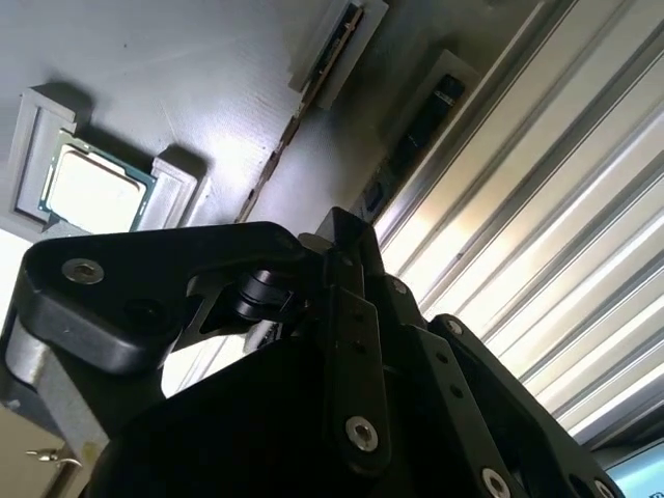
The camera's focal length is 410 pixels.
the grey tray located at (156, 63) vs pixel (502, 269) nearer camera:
The grey tray located at (156, 63)
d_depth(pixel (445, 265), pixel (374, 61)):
5.0 cm
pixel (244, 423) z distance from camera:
6.6 cm
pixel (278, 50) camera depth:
14.3 cm
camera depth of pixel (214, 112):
15.3 cm
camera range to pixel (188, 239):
9.1 cm
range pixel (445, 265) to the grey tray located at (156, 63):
14.7 cm
